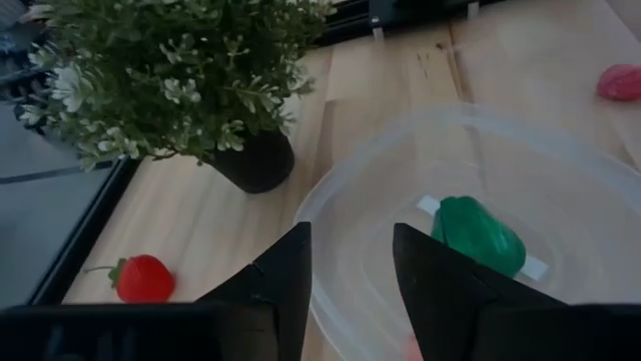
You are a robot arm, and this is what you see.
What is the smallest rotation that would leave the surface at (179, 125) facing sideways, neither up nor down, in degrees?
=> 54°.
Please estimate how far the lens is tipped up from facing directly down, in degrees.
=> 42°.
